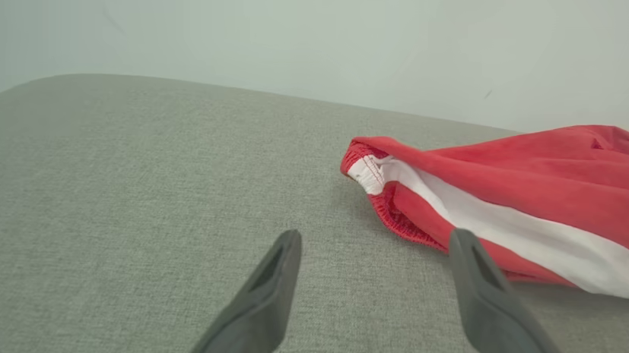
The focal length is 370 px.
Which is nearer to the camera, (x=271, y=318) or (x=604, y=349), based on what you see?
(x=271, y=318)

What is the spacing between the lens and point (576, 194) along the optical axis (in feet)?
0.627

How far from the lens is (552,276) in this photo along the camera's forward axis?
0.578 feet

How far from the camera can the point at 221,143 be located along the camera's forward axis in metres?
0.317

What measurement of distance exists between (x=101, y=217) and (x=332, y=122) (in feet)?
0.714

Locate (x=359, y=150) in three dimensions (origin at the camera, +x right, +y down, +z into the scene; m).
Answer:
(0.028, -0.016, 0.230)

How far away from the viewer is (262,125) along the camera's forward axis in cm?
35.7

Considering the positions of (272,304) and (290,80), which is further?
(290,80)

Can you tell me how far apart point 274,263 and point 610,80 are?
72.7 cm

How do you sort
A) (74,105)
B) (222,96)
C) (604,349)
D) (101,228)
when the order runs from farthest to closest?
(222,96)
(74,105)
(101,228)
(604,349)

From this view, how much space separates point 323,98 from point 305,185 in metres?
0.389

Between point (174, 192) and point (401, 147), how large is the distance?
15.0 cm

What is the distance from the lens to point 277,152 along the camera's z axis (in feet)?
1.023

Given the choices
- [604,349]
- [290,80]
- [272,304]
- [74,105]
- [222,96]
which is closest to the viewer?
[272,304]

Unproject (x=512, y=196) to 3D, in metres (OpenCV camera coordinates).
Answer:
(0.110, 0.010, 0.193)

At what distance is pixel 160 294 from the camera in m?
0.190

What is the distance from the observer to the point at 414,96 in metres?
0.623

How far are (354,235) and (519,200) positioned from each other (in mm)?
99

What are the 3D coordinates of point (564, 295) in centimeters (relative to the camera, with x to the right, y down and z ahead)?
(15.3, 7.2, 19.9)

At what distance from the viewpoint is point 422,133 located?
0.378m

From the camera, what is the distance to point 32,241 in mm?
219

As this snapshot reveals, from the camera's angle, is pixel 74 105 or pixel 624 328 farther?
pixel 74 105

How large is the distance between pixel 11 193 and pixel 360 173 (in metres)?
0.218
